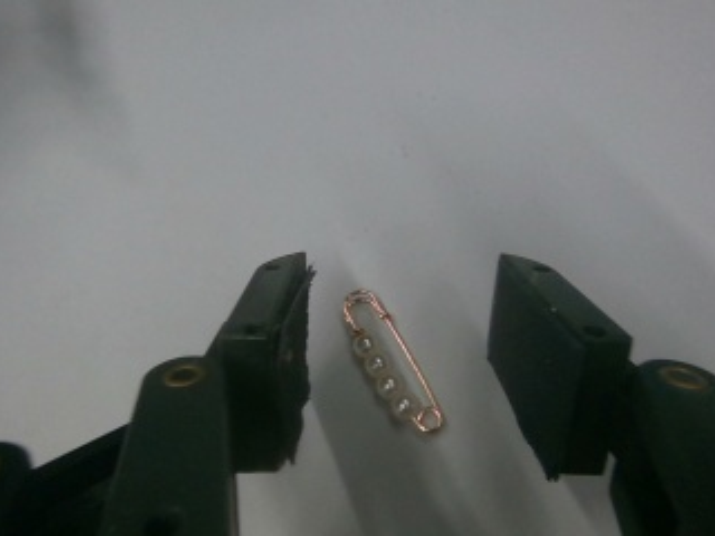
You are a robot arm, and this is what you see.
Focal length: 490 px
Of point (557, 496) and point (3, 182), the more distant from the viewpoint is point (3, 182).
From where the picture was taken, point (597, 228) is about 129 millimeters away.
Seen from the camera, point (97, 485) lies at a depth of 63 millimeters.
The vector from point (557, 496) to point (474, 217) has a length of 71 millimeters.
